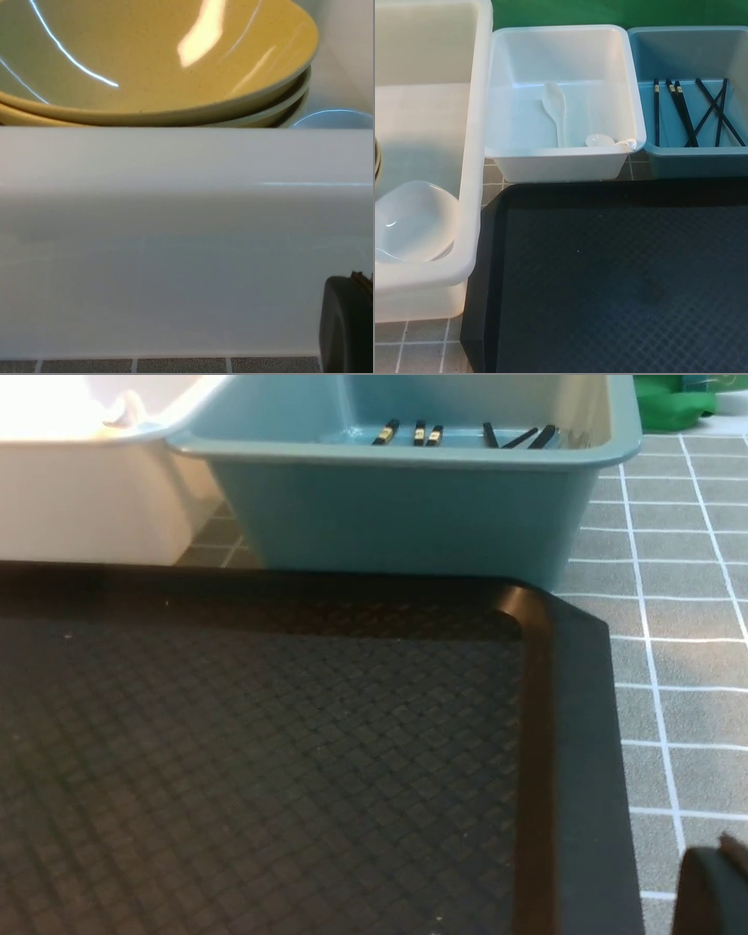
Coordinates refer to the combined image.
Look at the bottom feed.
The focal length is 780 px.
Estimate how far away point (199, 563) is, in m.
0.469
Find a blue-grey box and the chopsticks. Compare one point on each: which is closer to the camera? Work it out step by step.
Blue-grey box: pixel (412, 513), depth ~ 39.0 cm
Chopsticks: pixel (421, 432), depth ~ 61.5 cm
Depths: 39.0 < 61.5
Closer to the camera: blue-grey box
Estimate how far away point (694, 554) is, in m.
0.480
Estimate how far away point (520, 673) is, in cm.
37.8
